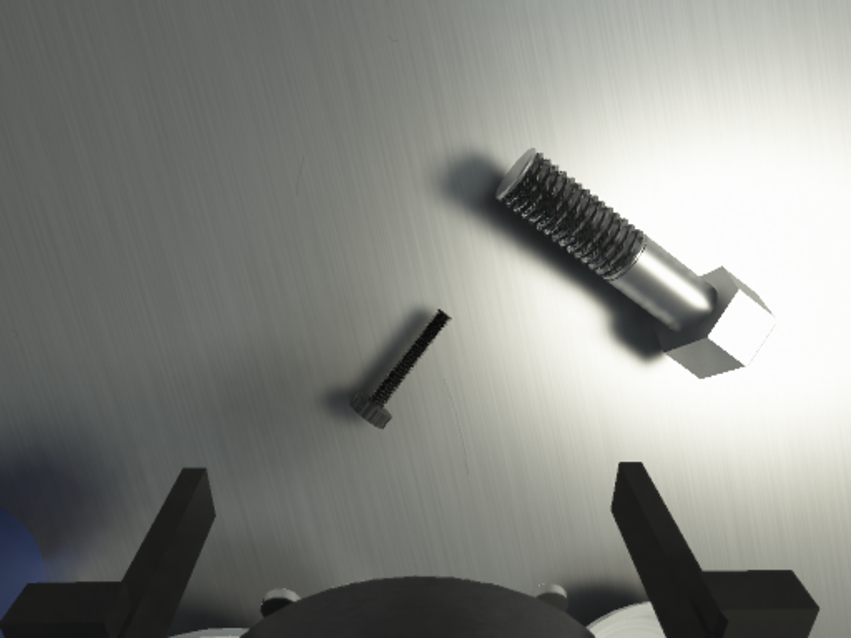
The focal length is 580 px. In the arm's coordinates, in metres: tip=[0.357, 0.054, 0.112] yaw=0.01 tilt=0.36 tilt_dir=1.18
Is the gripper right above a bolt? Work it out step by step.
Bolt: pixel (396, 376)
Spot straight below the gripper: (382, 403)
Error right in the image ≈ 0.004 m
Error up in the image ≈ 0.011 m
Image right, in the arm's axes = (cos(yaw), sin(yaw)) = (cos(0.01), sin(0.01)) = (1.000, 0.010)
Image up, in the arm's axes = (-sin(yaw), cos(yaw)) = (-0.010, 1.000)
Move = error right × image right + error up × image up = 0.004 × (1.000, 0.010) + 0.011 × (-0.010, 1.000) = (0.004, 0.011) m
New position = tip + move = (0.357, 0.054) + (0.004, 0.011) = (0.361, 0.065) m
Distance to move = √(0.004² + 0.011²) = 0.012 m
Lined up (within 0.02 m)? 0.012 < 0.02, so yes
